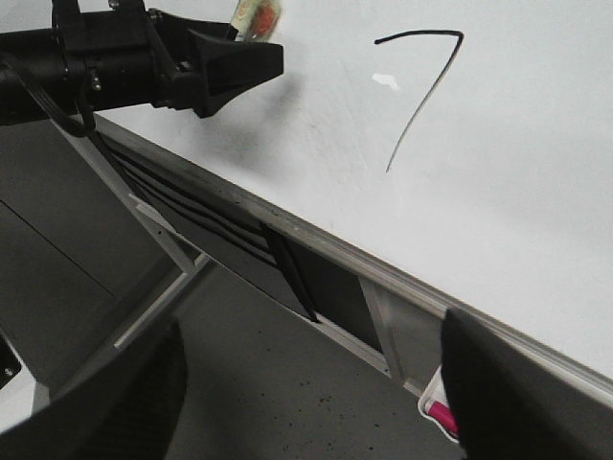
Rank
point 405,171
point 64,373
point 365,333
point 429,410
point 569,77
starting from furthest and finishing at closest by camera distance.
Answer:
point 64,373
point 365,333
point 429,410
point 405,171
point 569,77

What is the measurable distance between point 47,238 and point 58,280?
0.132m

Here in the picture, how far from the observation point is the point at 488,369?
89 mm

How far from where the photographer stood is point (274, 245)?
62.0cm

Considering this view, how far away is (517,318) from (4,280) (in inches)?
45.66

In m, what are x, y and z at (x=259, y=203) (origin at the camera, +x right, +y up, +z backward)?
(-0.047, 0.015, -0.427)

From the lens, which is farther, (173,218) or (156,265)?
(156,265)

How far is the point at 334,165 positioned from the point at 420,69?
96 millimetres

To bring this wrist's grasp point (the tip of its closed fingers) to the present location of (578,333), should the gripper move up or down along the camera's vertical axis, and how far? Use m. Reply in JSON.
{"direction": "down", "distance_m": 0.034}

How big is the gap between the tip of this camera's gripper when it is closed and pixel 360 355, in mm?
666

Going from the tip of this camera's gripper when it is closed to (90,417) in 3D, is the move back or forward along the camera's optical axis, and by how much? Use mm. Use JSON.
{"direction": "back", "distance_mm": 45}

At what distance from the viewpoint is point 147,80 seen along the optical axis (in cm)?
30.1

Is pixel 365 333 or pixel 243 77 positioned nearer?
pixel 243 77

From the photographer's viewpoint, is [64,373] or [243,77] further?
[64,373]

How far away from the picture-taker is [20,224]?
1062 mm

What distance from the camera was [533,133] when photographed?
27.3cm

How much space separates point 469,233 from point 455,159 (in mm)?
49

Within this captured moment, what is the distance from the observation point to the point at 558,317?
0.280 m

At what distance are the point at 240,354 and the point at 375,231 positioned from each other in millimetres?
1062

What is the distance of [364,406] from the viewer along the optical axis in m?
1.137

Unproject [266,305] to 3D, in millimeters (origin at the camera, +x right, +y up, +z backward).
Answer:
(-129, -252, -1386)

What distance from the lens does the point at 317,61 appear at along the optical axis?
14.11 inches

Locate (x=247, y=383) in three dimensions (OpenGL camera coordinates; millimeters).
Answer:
(-168, -439, -1262)

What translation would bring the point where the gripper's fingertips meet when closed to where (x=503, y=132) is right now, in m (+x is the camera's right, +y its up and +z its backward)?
(0.115, 0.084, -0.166)

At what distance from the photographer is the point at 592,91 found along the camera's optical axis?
252 millimetres

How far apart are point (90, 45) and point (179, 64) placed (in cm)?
5.2

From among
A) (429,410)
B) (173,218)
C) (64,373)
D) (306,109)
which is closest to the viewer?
(306,109)
